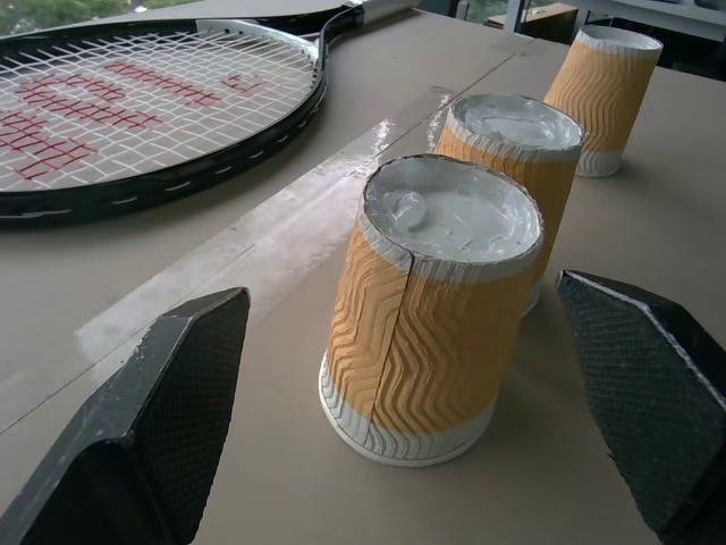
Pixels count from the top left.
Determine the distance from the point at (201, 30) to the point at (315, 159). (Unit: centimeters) 24.2 cm
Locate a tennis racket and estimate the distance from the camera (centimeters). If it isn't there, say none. (137, 114), 32.0 cm
